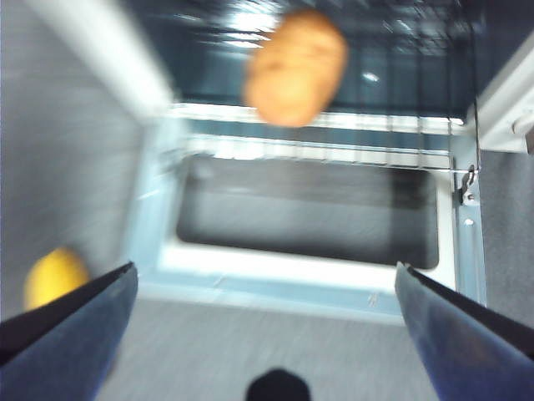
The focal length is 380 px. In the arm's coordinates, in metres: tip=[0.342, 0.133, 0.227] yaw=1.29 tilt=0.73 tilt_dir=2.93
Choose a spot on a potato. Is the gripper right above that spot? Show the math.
Potato: pixel (294, 73)
Going straight down, the gripper lands at: (285, 311)
Error right in the picture ≈ 0.010 m
Error up in the picture ≈ 0.140 m
Picture right, in the arm's axes = (cos(yaw), sin(yaw)) = (cos(1.29), sin(1.29)) = (0.277, 0.961)
Picture up, in the arm's axes = (-sin(yaw), cos(yaw)) = (-0.961, 0.277)
Move = error right × picture right + error up × picture up = 0.010 × (0.277, 0.961) + 0.140 × (-0.961, 0.277) = (-0.132, 0.048) m
Goal = tip + move = (0.342, 0.133) + (-0.132, 0.048) = (0.210, 0.181) m
Length of the move = √((-0.132)² + 0.048²) = 0.140 m
Lined up (within 0.02 m)? 0.140 ≥ 0.02, so no
